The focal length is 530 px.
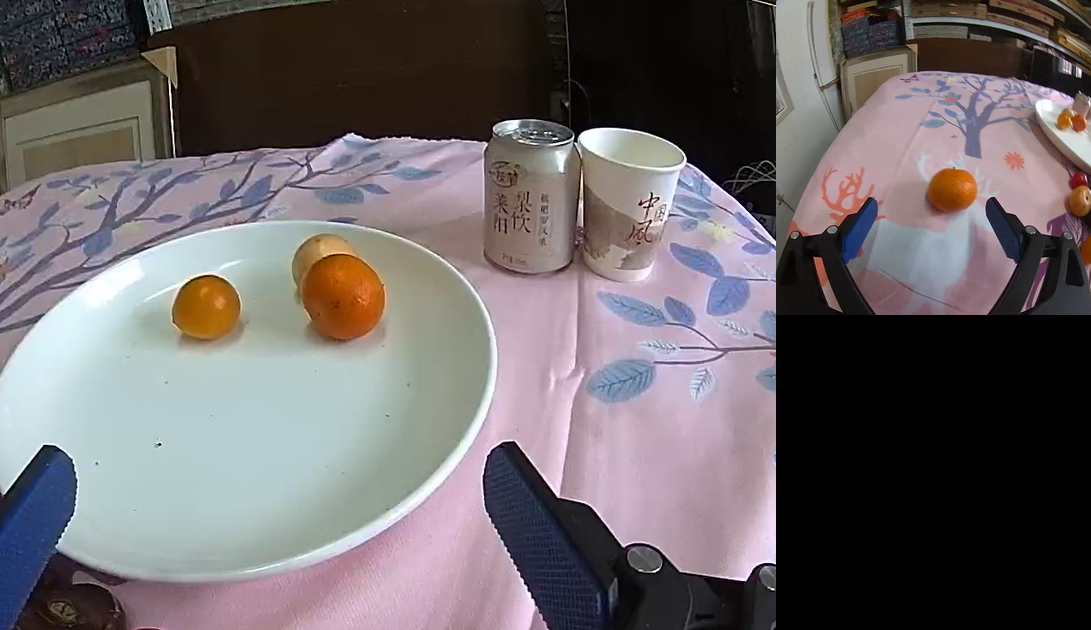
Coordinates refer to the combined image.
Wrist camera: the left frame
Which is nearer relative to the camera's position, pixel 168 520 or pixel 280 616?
pixel 280 616

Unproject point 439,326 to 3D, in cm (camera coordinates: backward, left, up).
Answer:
(-27.4, -2.7, -0.6)

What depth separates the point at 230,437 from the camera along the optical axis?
0.237 m

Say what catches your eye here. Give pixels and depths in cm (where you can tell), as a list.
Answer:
- drink can (529, 196): 31.2 cm
- paper cup (628, 202): 29.2 cm
- white plate (245, 474): 21.9 cm
- pale fruit (315, 251)

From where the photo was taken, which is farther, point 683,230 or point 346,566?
point 683,230

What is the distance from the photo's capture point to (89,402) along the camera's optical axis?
25.0 centimetres

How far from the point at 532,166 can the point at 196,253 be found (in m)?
0.225

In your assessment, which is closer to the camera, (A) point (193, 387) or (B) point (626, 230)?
(A) point (193, 387)

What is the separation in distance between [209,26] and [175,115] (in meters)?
0.224

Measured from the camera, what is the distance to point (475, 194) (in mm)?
440

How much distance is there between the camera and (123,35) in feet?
3.635

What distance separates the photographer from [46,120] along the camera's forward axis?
110.4 centimetres

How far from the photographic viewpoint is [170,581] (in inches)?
5.73

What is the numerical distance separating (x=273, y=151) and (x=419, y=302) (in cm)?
35.2

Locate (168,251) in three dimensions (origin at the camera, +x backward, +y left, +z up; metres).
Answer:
(-0.332, 0.146, 0.042)

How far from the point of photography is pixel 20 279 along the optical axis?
0.379 metres

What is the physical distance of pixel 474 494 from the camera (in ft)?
0.699

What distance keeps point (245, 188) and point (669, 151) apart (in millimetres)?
368
